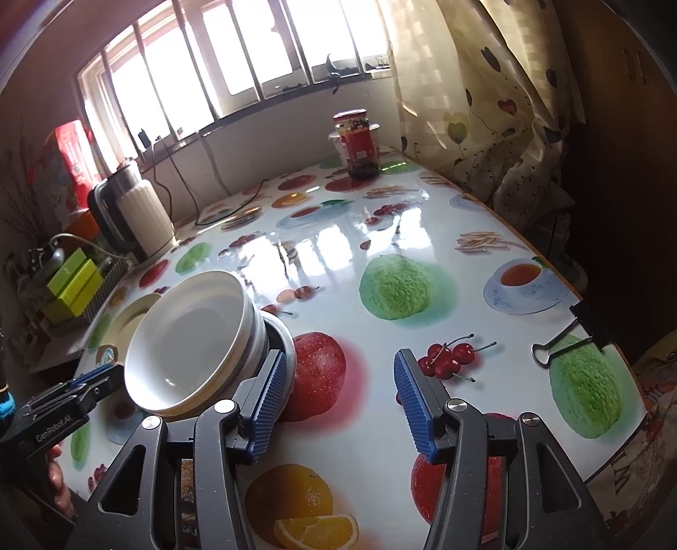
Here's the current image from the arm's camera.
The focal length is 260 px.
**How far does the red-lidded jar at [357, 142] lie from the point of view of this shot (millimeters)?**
426mm.

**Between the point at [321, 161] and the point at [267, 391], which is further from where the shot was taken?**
The point at [321, 161].

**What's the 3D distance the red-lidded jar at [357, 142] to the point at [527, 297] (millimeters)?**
388mm.

